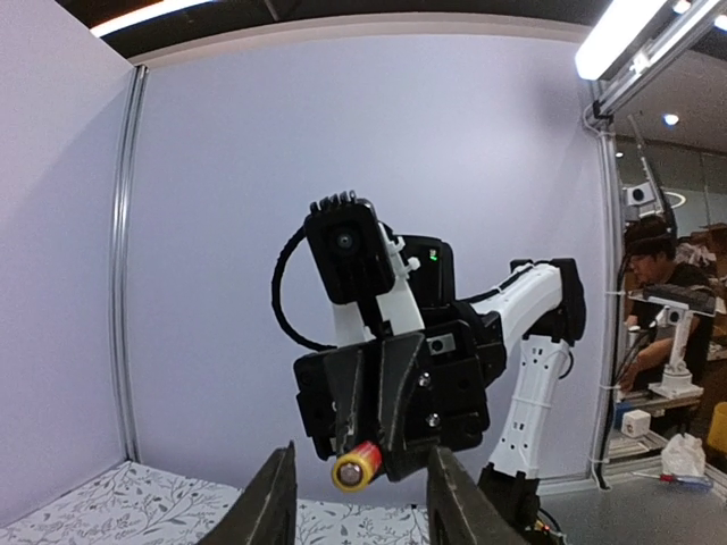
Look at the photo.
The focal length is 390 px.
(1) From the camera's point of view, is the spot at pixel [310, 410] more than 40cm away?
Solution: no
